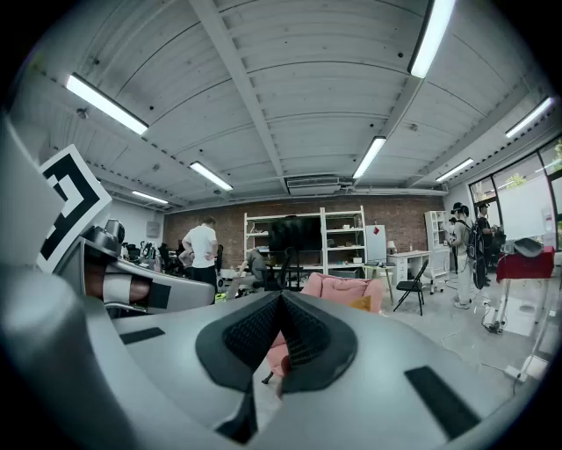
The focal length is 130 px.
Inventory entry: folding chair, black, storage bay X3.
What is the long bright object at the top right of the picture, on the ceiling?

A ceiling light

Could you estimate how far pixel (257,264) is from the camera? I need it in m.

It's roughly 2.41 metres from the lens.

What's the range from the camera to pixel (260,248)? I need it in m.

About 3.26 metres.

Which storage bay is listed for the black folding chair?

The black folding chair is listed in storage bay X3.

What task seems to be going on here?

No clear task can be made out; the gripper is empty while people stand around a workspace.

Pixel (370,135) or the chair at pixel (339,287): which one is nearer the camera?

The chair at pixel (339,287), by the look of it.

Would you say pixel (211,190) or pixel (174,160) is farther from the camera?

My answer is pixel (211,190).

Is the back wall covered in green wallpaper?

No, it's brick.

